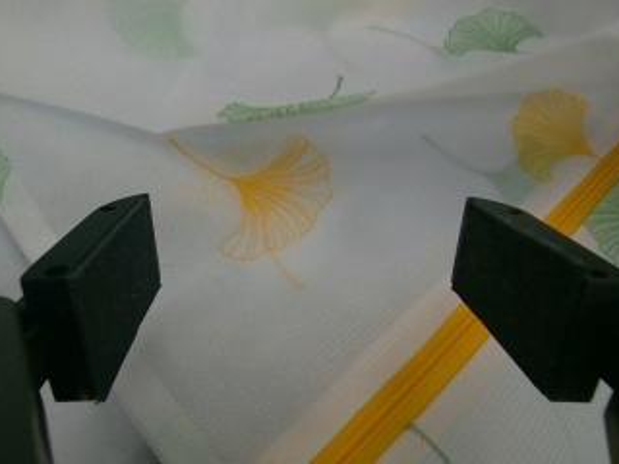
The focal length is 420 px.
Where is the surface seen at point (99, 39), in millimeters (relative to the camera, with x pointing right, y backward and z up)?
(-89, -171, 82)

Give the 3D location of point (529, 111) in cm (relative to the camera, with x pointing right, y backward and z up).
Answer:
(9.4, -18.7, 5.2)

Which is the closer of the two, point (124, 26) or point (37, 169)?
point (37, 169)

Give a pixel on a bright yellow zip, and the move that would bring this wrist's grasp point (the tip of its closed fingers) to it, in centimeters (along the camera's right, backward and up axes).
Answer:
(455,339), offset (4.8, -2.3, -3.7)

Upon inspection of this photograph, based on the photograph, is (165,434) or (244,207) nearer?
(165,434)

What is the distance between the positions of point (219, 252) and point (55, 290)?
72 mm

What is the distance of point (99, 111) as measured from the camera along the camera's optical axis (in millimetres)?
153

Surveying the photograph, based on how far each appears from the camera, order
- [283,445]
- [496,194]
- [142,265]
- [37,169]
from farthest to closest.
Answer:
1. [496,194]
2. [37,169]
3. [283,445]
4. [142,265]

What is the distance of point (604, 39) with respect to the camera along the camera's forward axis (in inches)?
8.63

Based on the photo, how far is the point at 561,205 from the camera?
0.538ft

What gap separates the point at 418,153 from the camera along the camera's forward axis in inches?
6.57

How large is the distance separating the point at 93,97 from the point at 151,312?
9.1cm

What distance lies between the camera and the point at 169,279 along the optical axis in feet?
0.416

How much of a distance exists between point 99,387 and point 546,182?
168 mm

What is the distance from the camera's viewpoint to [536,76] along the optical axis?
0.199 m

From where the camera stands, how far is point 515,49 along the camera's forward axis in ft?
0.676

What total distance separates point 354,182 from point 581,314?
0.322ft

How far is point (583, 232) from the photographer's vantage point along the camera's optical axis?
15.9cm
